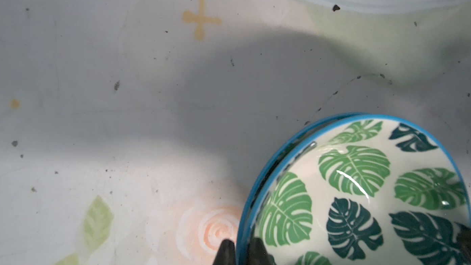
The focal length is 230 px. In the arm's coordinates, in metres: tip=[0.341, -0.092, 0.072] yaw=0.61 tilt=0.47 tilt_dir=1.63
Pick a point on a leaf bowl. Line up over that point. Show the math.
Leaf bowl: at (357, 210)
Going straight down, the gripper lands at: (242, 238)
Error right in the image ≈ 0.085 m
Error up in the image ≈ -0.015 m (measured in the arm's xy plane; from this camera angle, the point appears above the landing spot)
Image right, in the arm's axes = (cos(yaw), sin(yaw)) = (cos(0.61), sin(0.61)) = (0.820, 0.573)
Image up, in the arm's axes = (-sin(yaw), cos(yaw)) = (-0.573, 0.820)
Move = error right * image right + error up * image up = 0.085 * (0.820, 0.573) + (-0.015) * (-0.573, 0.820) = (0.078, 0.036) m
Target = tip + move = (0.341, -0.092) + (0.078, 0.036) = (0.419, -0.056) m
Length of the move = sqrt(0.078^2 + 0.036^2) = 0.086 m
Lined up already (within 0.02 m)? 0.086 >= 0.02, so no
